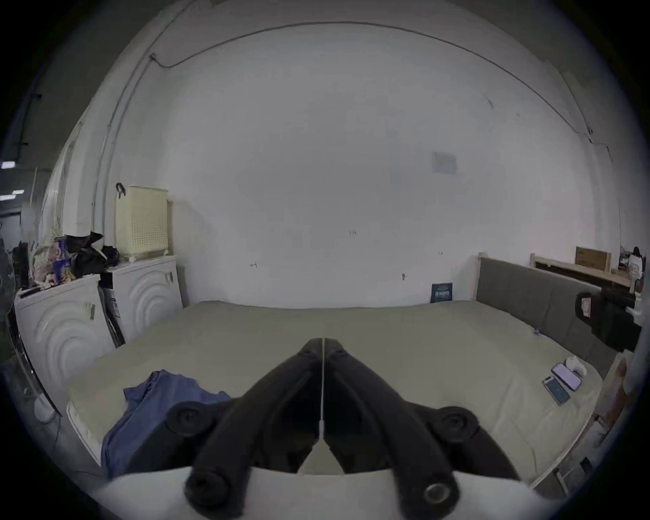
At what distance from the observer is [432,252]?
1137 millimetres

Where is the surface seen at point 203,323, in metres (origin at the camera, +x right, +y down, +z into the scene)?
(-0.656, 0.336, 0.871)

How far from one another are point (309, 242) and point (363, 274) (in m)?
0.382

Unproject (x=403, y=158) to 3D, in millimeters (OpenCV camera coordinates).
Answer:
(505, -664, 1064)

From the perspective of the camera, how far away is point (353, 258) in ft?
3.814

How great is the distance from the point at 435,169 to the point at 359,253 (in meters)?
0.785

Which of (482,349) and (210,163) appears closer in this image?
(482,349)

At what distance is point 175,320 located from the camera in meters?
0.840

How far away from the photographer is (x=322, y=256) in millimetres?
1168

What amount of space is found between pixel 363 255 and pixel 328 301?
1.196ft

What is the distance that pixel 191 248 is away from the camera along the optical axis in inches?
47.53

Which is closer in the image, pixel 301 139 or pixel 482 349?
pixel 482 349

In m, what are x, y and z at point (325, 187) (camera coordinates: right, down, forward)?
(0.002, -0.448, 1.114)

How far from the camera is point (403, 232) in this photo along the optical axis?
113.0cm

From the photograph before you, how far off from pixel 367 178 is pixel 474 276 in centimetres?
102.8

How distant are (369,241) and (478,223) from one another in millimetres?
847

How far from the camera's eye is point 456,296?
116.3 centimetres

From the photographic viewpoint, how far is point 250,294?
1219 millimetres

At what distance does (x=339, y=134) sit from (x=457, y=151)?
0.858m

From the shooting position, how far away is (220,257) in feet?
3.944

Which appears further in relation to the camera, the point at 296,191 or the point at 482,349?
the point at 296,191
